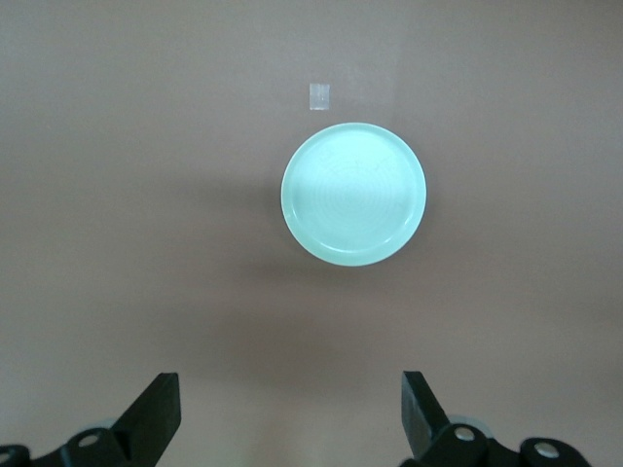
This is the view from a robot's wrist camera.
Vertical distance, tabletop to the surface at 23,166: 0 cm
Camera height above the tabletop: 49 cm
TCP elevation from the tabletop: 35 cm
